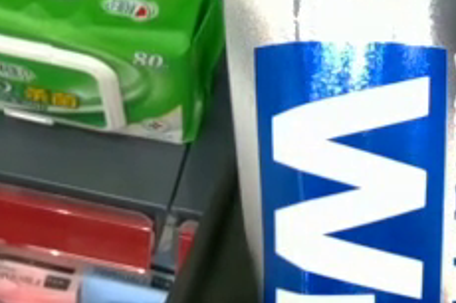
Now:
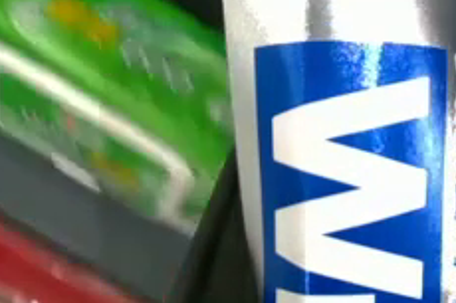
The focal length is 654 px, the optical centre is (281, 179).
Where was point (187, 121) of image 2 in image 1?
[80, 17]
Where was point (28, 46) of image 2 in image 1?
out of view
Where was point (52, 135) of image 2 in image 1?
out of view
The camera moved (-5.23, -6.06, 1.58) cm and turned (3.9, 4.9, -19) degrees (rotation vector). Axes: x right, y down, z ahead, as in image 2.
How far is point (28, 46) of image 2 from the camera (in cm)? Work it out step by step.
In image 1: out of view, so can't triangulate
Depth ~ 29.1 cm
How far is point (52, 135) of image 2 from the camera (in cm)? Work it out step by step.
In image 1: out of view, so can't triangulate
Depth ~ 33.1 cm
